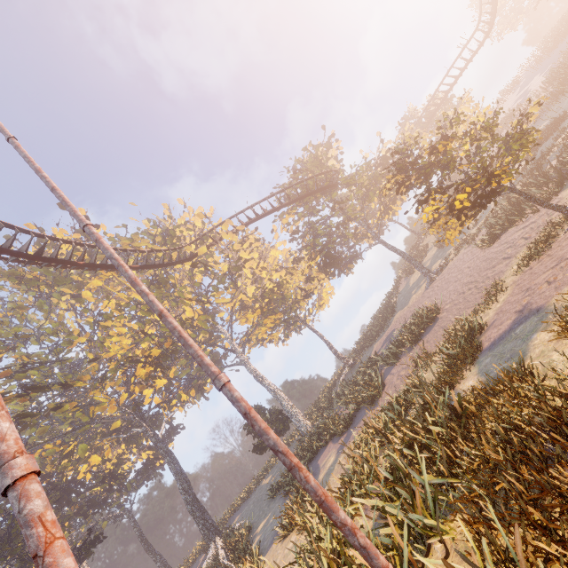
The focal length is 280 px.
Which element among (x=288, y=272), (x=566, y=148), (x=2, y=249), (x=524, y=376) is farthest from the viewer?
(x=288, y=272)

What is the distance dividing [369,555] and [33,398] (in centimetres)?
3563

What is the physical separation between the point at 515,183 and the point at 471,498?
2738 centimetres

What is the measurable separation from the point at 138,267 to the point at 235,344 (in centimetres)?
1466

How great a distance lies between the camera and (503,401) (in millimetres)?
5570

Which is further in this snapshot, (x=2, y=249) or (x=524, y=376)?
(x=2, y=249)

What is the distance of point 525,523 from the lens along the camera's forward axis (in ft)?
11.9

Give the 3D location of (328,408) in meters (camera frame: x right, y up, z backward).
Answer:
(4.48, -12.47, -28.41)

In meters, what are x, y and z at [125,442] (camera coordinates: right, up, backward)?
(-20.67, -20.67, -37.06)

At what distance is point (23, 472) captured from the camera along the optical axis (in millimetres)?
1873

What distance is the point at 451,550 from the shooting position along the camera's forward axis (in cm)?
429

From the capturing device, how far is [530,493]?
11.6 ft

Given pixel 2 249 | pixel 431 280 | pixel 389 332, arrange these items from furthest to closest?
pixel 389 332 > pixel 431 280 > pixel 2 249

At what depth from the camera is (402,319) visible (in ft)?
93.7

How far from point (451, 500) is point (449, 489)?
232mm

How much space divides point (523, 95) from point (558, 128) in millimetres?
25932

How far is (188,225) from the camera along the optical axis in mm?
35531

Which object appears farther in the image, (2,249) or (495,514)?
(2,249)

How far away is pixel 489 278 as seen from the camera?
15320 mm

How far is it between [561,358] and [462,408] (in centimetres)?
232

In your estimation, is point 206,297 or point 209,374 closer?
point 209,374

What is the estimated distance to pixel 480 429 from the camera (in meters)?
5.26

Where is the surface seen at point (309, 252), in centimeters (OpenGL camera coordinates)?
(275, 343, -3088)
